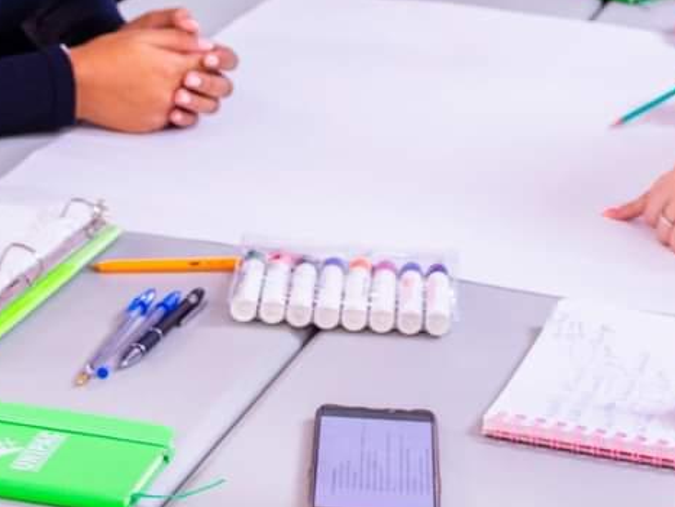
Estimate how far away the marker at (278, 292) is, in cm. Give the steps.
Edges: (282, 251), (269, 324)
Physical size across the line of sight ~ 5.0 cm
Apparent size = sqrt((282 - 269)**2 + (324 - 251)**2) = 74 px
Focal length ~ 1780 px
Depth = focal length * physical size / apparent size = 1780 * 5.0 / 74 = 120.3 cm
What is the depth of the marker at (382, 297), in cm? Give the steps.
Edges: (384, 260), (380, 333)
Physical size across the line of sight ~ 4.9 cm
Apparent size = sqrt((384 - 380)**2 + (333 - 260)**2) = 73 px
Depth = focal length * physical size / apparent size = 1780 * 4.9 / 73 = 119.5 cm
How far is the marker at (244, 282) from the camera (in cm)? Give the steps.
Edges: (254, 250), (240, 322)
Physical size across the line of sight ~ 5.0 cm
Apparent size = sqrt((254 - 240)**2 + (322 - 250)**2) = 73 px
Depth = focal length * physical size / apparent size = 1780 * 5.0 / 73 = 121.9 cm
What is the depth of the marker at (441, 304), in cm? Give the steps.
Edges: (439, 263), (438, 337)
Physical size across the line of sight ~ 4.9 cm
Apparent size = sqrt((439 - 438)**2 + (337 - 263)**2) = 74 px
Depth = focal length * physical size / apparent size = 1780 * 4.9 / 74 = 117.9 cm
